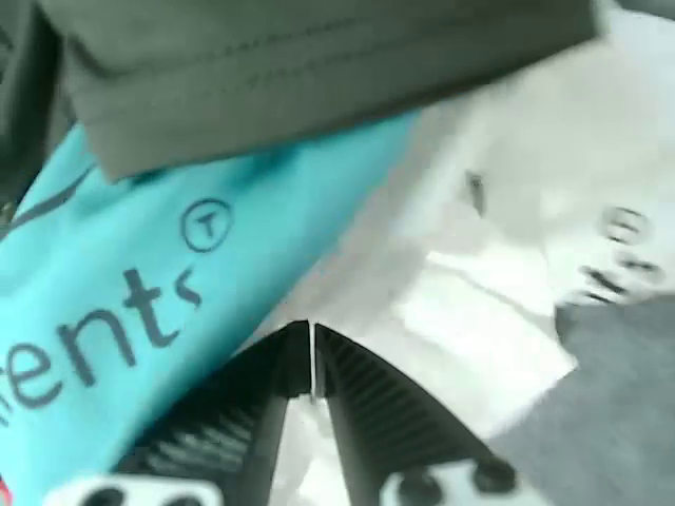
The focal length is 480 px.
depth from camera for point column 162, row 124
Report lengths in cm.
~9 cm
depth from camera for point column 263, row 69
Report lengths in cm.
~9 cm
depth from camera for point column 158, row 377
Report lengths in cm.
~10 cm
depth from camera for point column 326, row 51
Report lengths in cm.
~9 cm
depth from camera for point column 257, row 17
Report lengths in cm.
~9 cm
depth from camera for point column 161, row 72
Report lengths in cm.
~9 cm
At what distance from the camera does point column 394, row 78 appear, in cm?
~10 cm
